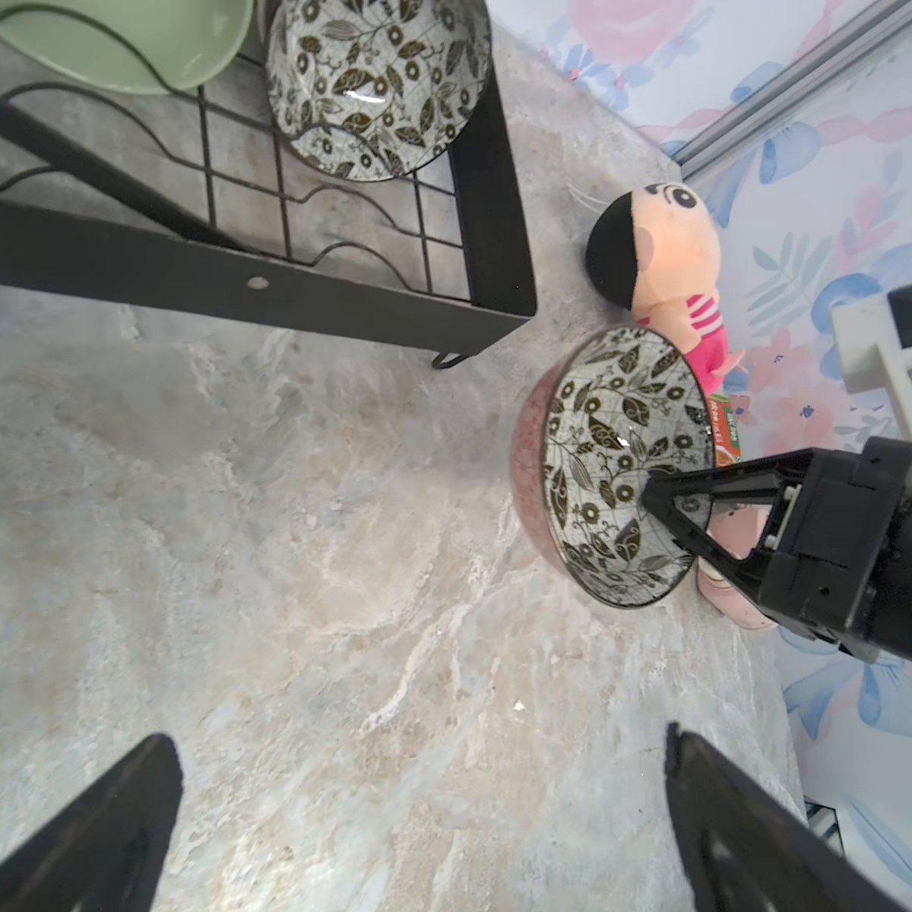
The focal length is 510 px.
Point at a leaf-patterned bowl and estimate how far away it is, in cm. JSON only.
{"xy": [373, 68], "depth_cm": 29.8}
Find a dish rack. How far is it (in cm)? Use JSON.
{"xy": [399, 261], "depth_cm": 33.1}
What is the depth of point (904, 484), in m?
0.181
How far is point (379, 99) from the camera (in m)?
0.308
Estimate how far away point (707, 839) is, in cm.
8.3
